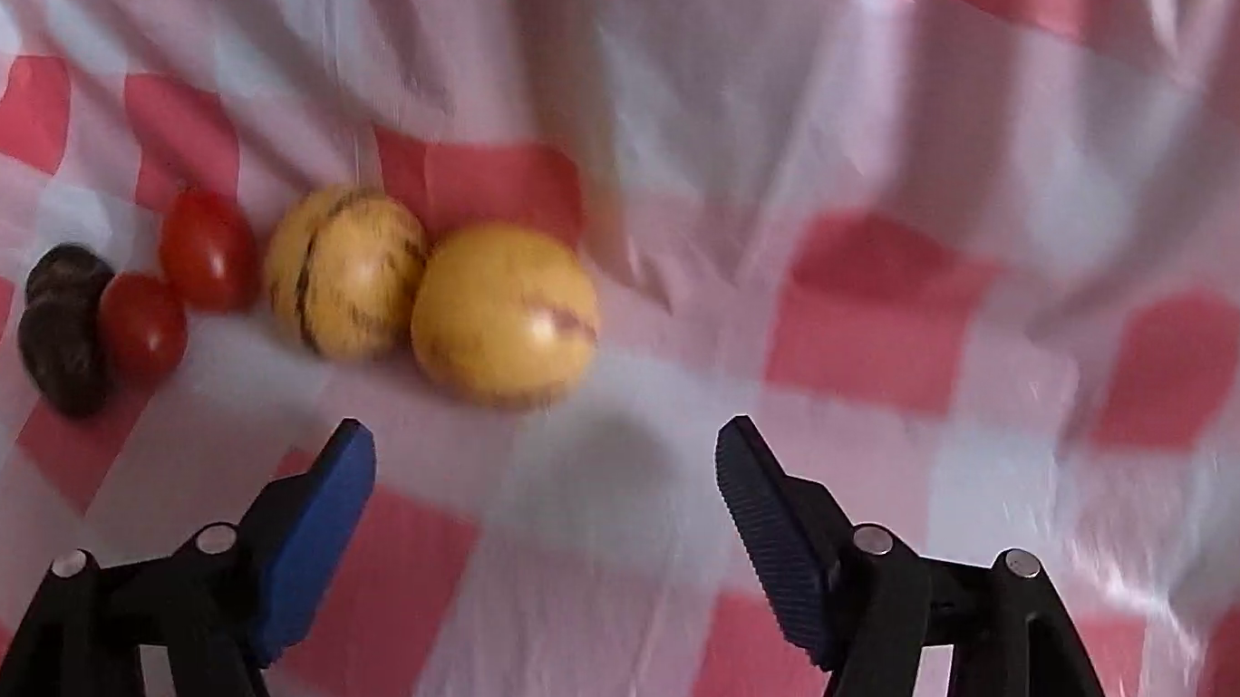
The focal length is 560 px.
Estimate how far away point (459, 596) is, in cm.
11.0
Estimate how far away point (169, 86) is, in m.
0.14
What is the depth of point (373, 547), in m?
0.12
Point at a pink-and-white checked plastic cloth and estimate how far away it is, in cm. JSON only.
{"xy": [864, 21], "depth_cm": 7.2}
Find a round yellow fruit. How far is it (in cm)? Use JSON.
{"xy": [507, 311], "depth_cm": 11.4}
